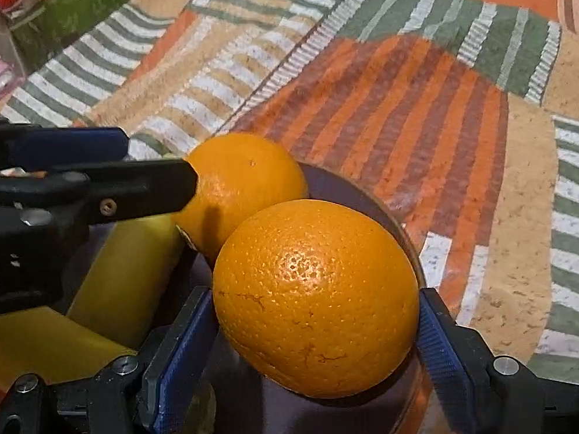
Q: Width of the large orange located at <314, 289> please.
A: About 2.5 in.
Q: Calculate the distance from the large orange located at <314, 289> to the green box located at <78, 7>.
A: About 60.4 in.
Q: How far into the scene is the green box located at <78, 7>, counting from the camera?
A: About 40.4 in.
